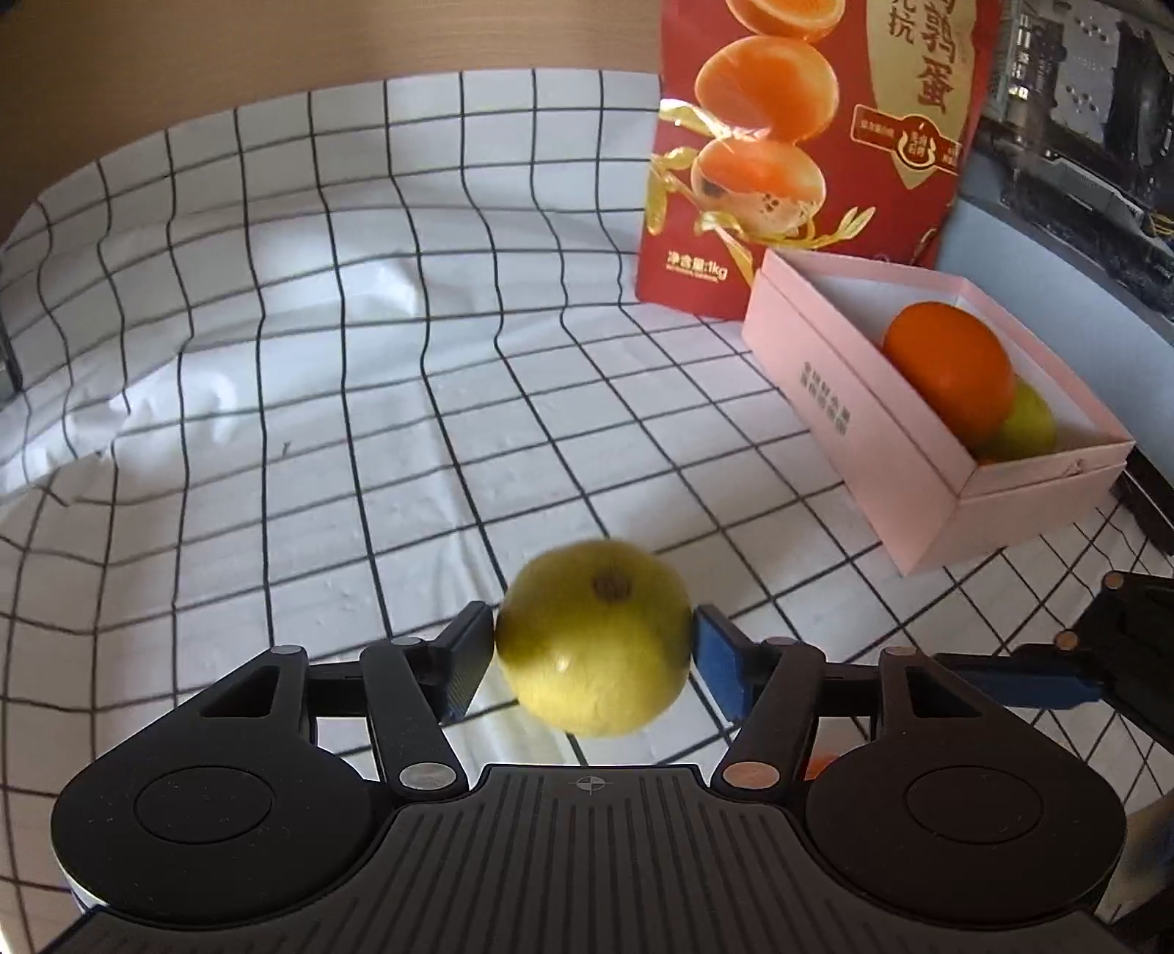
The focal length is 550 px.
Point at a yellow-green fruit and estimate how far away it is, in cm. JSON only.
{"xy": [593, 641], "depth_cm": 12.2}
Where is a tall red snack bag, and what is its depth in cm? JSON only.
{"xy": [813, 124], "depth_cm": 26.4}
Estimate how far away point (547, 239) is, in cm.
32.8
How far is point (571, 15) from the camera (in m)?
0.260
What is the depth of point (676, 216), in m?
0.328
